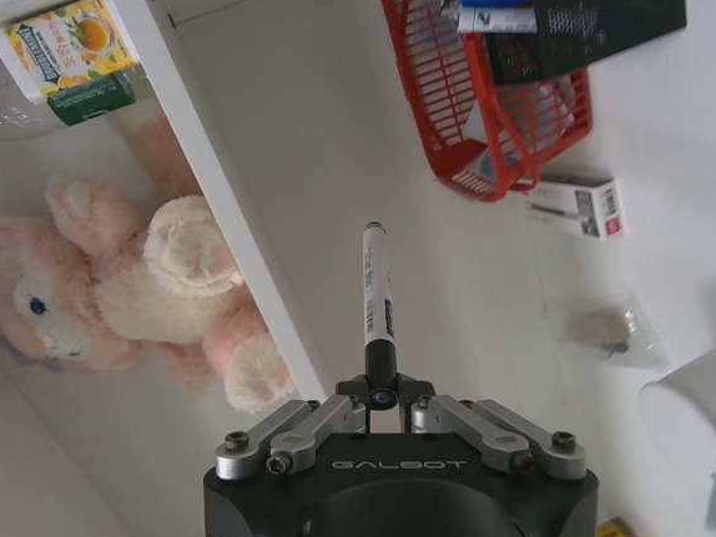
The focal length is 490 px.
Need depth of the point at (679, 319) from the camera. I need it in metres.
The point at (679, 319) sits about 0.455 m away.
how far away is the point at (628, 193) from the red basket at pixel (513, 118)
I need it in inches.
approx 5.4 in
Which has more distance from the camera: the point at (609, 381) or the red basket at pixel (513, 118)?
The point at (609, 381) is the farther one.
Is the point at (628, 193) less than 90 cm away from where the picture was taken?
yes
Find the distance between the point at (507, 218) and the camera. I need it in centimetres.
65.2 cm from the camera.
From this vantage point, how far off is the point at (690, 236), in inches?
It's roughly 15.8 in from the lens.
